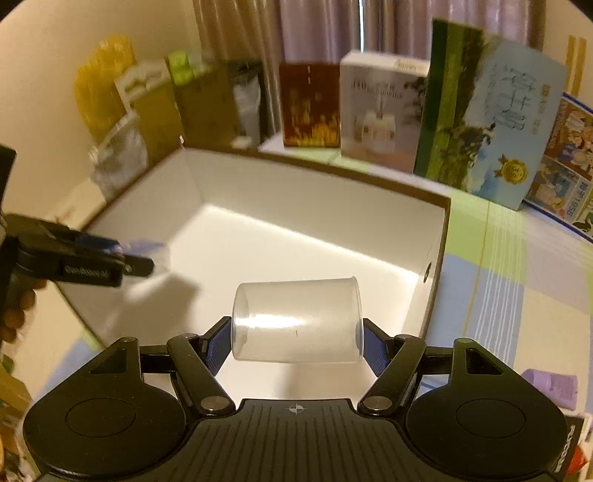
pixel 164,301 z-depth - 30.9 cm
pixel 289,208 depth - 33.1 cm
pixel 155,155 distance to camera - 99.2 cm
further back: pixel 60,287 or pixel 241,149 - pixel 241,149
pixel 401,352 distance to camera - 8.2 cm
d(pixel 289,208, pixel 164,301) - 19.3 cm
